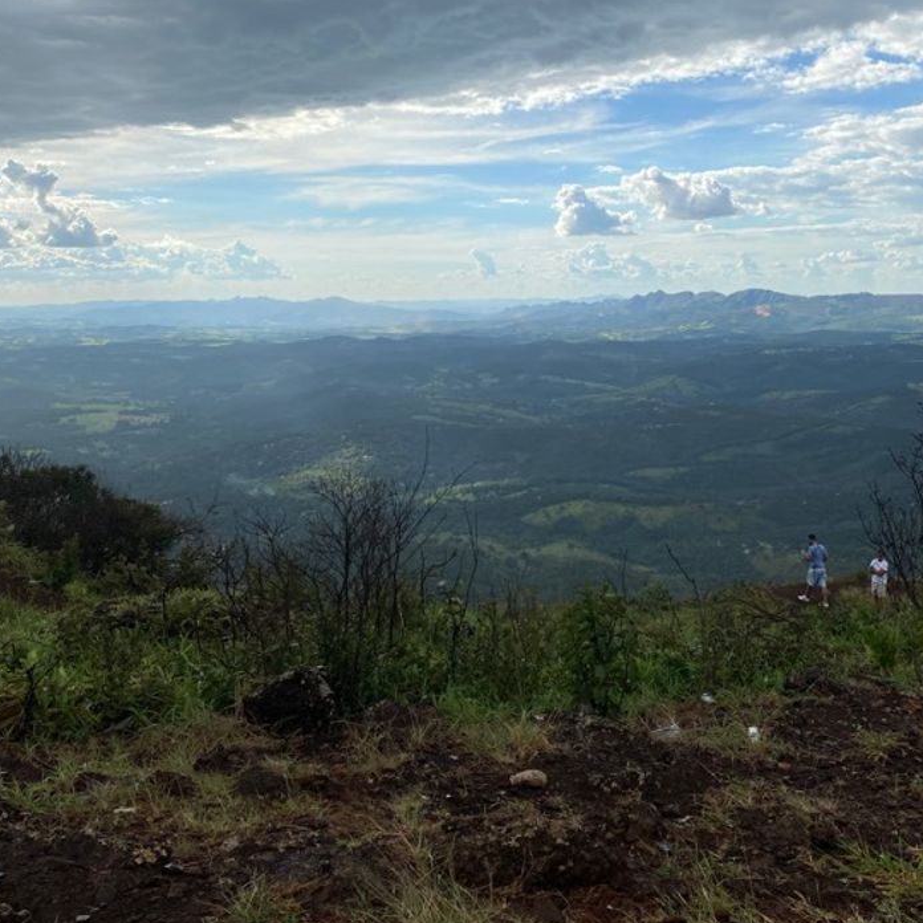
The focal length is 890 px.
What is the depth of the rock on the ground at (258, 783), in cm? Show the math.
Edges: (235, 779), (288, 783)
Physical span ≈ 28.9 cm
Span in the image = sqrt((288 - 235)^2 + (783 - 779)^2) = 53 px
Distance from the camera = focal length * physical span / span in the image = 890 * 28.9 / 53 = 485.3 cm
